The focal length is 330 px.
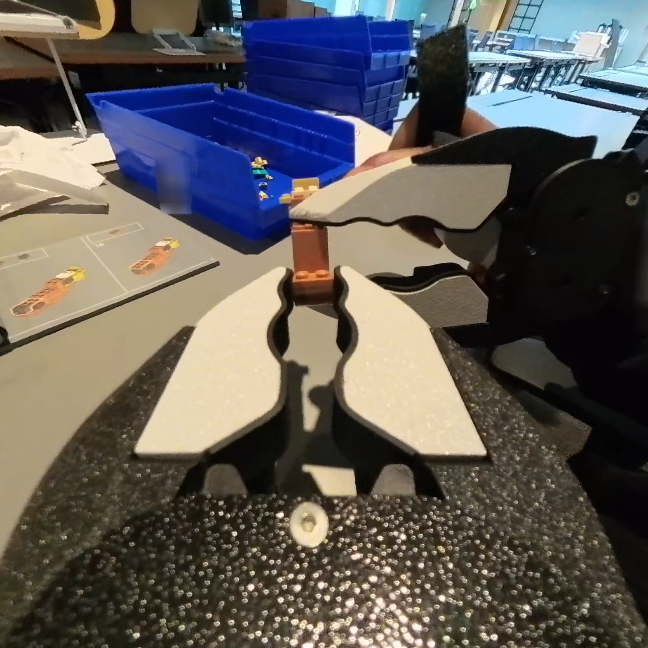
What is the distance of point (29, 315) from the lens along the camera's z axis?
260mm

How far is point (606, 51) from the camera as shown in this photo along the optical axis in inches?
175.78

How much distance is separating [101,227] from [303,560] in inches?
16.99

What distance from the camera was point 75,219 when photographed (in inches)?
14.50

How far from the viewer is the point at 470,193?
135mm

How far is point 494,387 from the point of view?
7.9 cm

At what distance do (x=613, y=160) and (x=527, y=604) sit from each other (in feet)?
0.517

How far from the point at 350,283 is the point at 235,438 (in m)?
0.065

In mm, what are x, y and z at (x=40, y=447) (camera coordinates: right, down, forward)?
(-172, 72, 201)

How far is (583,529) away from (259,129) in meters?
0.594

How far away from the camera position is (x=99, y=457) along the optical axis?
6.2 centimetres

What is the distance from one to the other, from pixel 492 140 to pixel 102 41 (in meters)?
2.300

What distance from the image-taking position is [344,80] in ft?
1.915

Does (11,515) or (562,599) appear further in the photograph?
(11,515)

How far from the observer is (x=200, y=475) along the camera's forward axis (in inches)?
2.52

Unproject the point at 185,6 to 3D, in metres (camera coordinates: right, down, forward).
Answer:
(-0.700, -1.608, 1.518)

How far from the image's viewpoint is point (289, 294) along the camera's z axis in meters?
0.122

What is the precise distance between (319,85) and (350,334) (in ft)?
2.310

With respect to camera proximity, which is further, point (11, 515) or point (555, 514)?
point (11, 515)

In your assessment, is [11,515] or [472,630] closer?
[472,630]

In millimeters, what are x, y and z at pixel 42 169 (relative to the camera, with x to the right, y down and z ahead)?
(-348, -193, 383)
